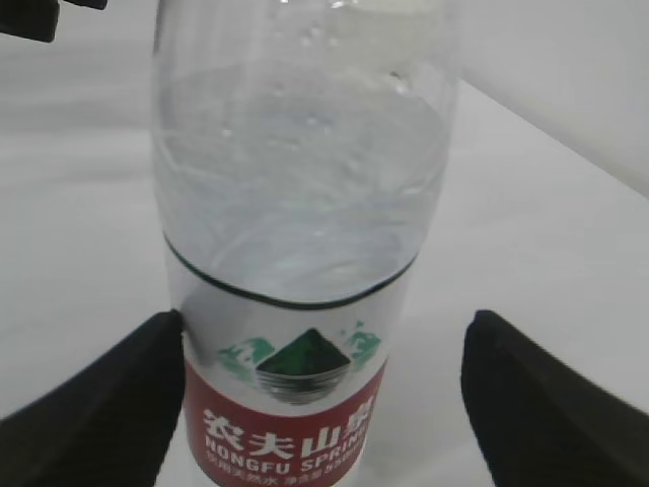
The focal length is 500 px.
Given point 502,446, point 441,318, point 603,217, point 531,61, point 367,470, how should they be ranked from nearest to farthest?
point 502,446
point 367,470
point 441,318
point 603,217
point 531,61

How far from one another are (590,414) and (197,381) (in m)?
0.089

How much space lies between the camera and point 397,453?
207mm

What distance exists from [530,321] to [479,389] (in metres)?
0.187

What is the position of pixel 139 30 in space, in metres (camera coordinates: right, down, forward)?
(-0.219, -0.228, 0.587)

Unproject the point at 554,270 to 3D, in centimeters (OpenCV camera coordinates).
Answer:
(14.0, 2.8, 30.8)

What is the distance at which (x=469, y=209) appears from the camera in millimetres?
352

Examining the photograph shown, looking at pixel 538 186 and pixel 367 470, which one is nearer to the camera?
pixel 367 470

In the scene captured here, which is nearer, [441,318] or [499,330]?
[499,330]

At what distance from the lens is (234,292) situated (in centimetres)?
10.0

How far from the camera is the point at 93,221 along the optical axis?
0.307m

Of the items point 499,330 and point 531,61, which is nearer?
point 499,330

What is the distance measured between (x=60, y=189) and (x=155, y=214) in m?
0.070

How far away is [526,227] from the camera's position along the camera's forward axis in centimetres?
34.1

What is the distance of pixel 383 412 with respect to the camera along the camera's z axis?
22.1cm

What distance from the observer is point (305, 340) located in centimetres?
10.5

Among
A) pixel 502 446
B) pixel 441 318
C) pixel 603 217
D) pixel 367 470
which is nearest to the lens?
pixel 502 446

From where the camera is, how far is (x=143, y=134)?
0.397 m

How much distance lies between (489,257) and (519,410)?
235 mm

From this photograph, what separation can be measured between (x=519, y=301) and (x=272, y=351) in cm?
21.4

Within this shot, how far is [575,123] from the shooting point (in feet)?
1.467

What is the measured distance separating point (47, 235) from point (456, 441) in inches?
9.78

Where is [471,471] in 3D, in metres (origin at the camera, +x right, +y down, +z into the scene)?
(0.059, 0.100, 0.203)
